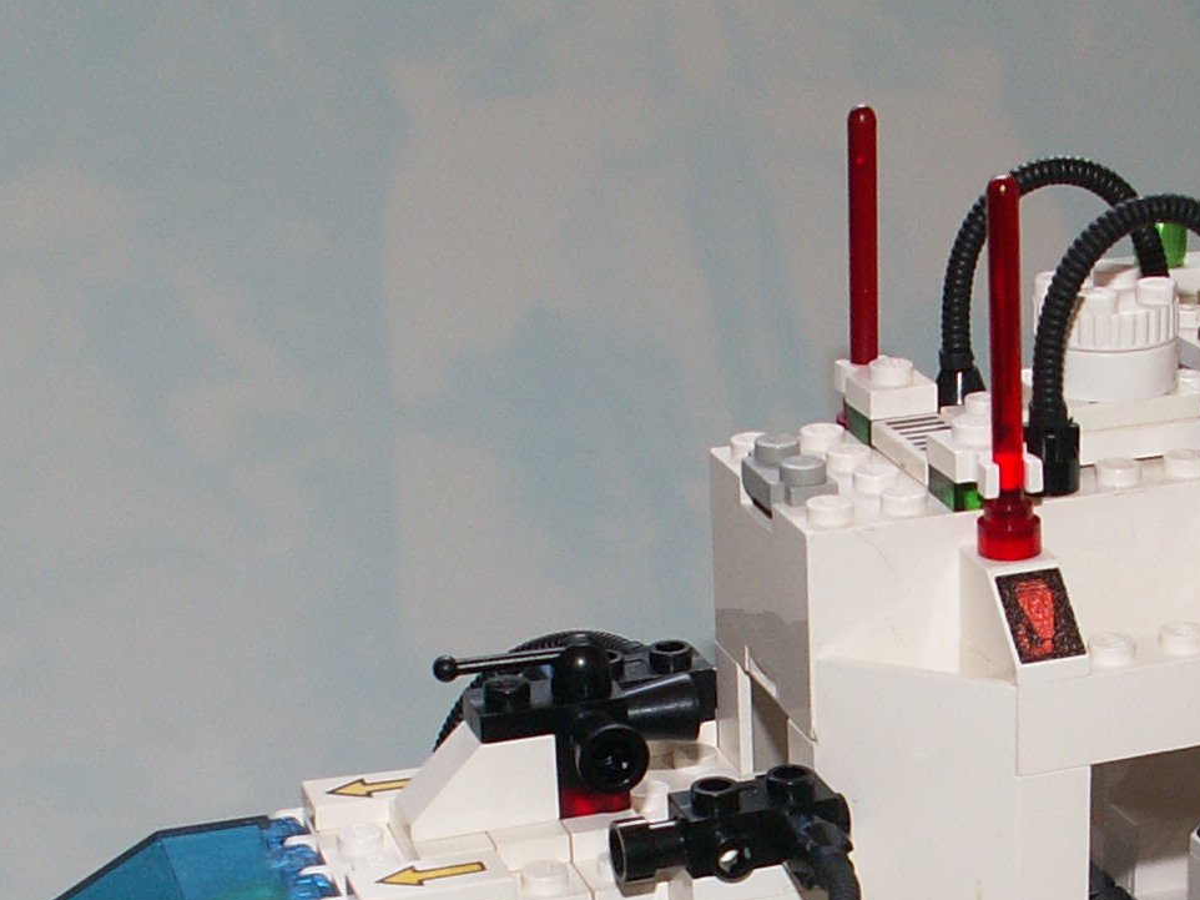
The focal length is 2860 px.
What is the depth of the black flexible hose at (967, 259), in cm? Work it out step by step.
Edges: (936, 378), (1161, 234)
Physical span ≈ 2.9 cm
Span in pixels = sqrt((1161 - 936)^2 + (378 - 234)^2) = 267 px
Depth = focal length * physical span / span in pixels = 2860 * 2.9 / 267 = 31.1 cm
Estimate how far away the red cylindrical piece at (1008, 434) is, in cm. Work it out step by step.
Edges: (1010, 175), (1010, 562)
Physical span ≈ 3.9 cm
Span in pixels = 562 - 175 = 387 px
Depth = focal length * physical span / span in pixels = 2860 * 3.9 / 387 = 28.8 cm
